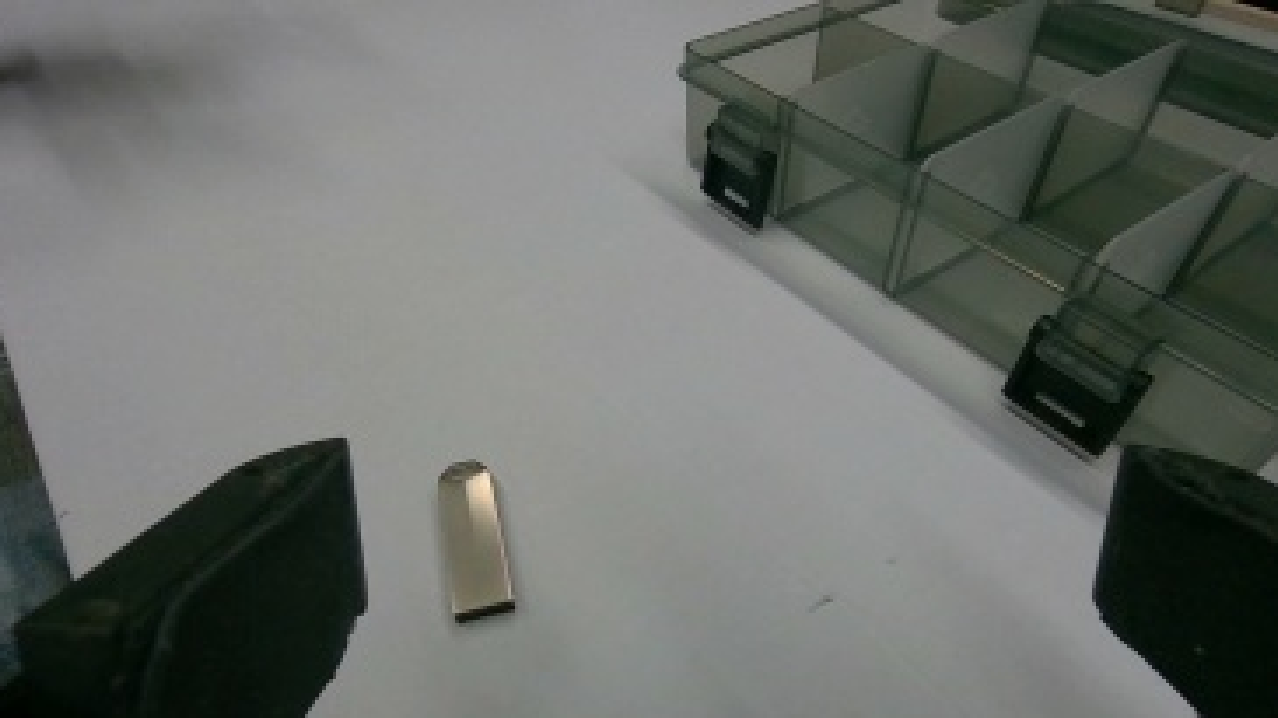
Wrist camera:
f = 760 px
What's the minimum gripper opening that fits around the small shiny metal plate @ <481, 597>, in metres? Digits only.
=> 0.012
